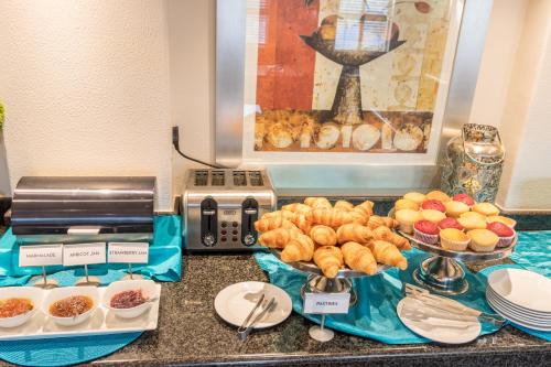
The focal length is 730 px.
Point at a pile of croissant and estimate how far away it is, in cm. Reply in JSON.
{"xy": [333, 236], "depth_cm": 172.2}
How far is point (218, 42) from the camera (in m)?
2.119
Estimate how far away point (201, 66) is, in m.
2.166
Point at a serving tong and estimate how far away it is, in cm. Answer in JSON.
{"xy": [449, 308], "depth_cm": 183.0}
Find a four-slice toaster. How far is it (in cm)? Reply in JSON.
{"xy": [225, 208], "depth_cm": 201.7}
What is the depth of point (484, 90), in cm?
232.9
